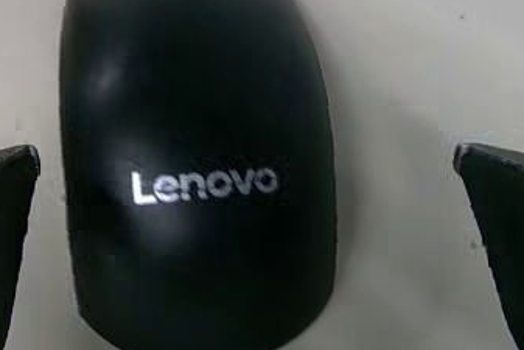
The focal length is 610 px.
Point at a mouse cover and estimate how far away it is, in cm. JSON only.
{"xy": [198, 209], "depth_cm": 10.5}
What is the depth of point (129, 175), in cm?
10.9
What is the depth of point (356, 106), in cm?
13.7
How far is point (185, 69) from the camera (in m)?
0.12
